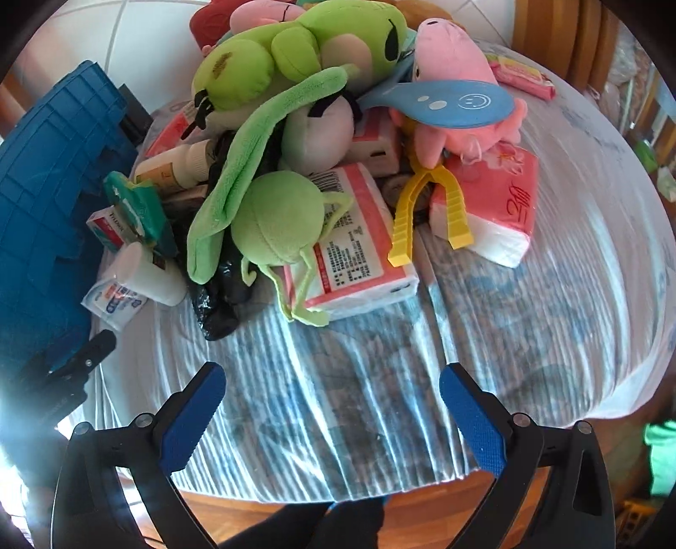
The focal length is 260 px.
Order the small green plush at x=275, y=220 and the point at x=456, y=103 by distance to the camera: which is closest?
The point at x=456, y=103

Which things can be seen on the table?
Plush toys, tissue packs, a yellow tong-like item, bottles and small packs are on the table.

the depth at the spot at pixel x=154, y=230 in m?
0.200 meters

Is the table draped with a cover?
Yes, it is.

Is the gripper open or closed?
It is open.

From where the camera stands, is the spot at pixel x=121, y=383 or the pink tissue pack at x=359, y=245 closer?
The pink tissue pack at x=359, y=245

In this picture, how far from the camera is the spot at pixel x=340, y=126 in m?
0.174 meters

